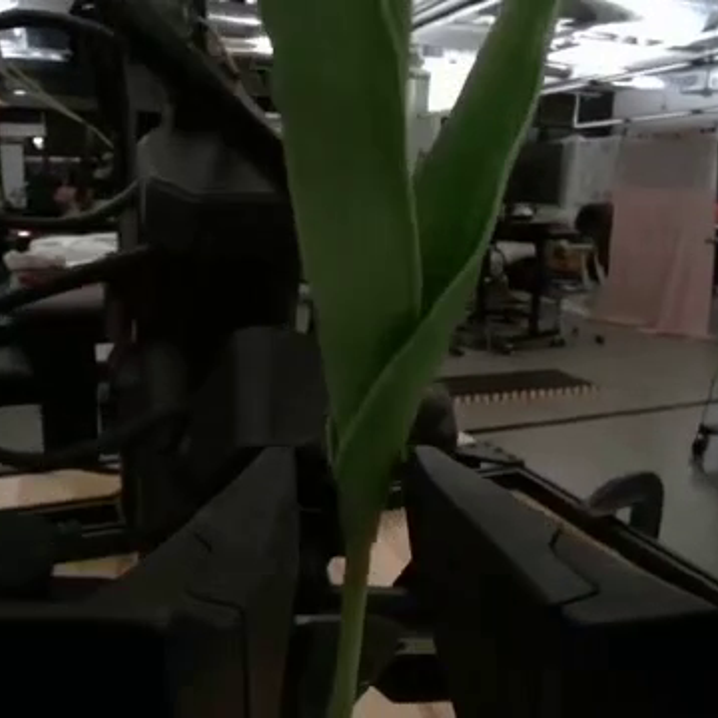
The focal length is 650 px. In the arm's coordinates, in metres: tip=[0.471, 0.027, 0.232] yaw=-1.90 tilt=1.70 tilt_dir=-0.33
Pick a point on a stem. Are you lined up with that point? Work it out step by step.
Stem: pixel (358, 555)
Where the gripper would land if lowered vertically: (357, 471)
Gap right in the image ≈ 0.000 m
Gap up in the image ≈ -0.001 m
Image right, in the arm's axes = (cos(yaw), sin(yaw)) = (cos(-1.90), sin(-1.90)) = (-0.323, -0.946)
Image up, in the arm's axes = (-sin(yaw), cos(yaw)) = (0.946, -0.323)
Move = gap right × image right + gap up × image up = 0.000 × (-0.323, -0.946) + (-0.001) × (0.946, -0.323) = (-0.001, 0.000) m
Target = tip + move = (0.471, 0.027) + (-0.001, 0.000) = (0.470, 0.027) m
Length of the move = √((-0.001)² + 0.000²) = 0.001 m
Lined up (within 0.02 m)? 0.001 < 0.02, so yes
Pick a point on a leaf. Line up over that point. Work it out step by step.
Leaf: pixel (340, 72)
Where the gripper would land if lowered vertically: (357, 471)
Gap right in the image ≈ -0.005 m
Gap up in the image ≈ -0.008 m (as if seen from straight overhead; perspective puts the point's pixel above the landing spot)
Image right, in the arm's axes = (cos(yaw), sin(yaw)) = (cos(-1.90), sin(-1.90)) = (-0.323, -0.946)
Image up, in the arm's axes = (-sin(yaw), cos(yaw)) = (0.946, -0.323)
Move = gap right × image right + gap up × image up = -0.005 × (-0.323, -0.946) + (-0.008) × (0.946, -0.323) = (-0.006, 0.007) m
Target = tip + move = (0.471, 0.027) + (-0.006, 0.007) = (0.465, 0.034) m
Length of the move = √((-0.006)² + 0.007²) = 0.009 m
Lined up to begin with (within 0.02 m)? 0.009 < 0.02, so yes
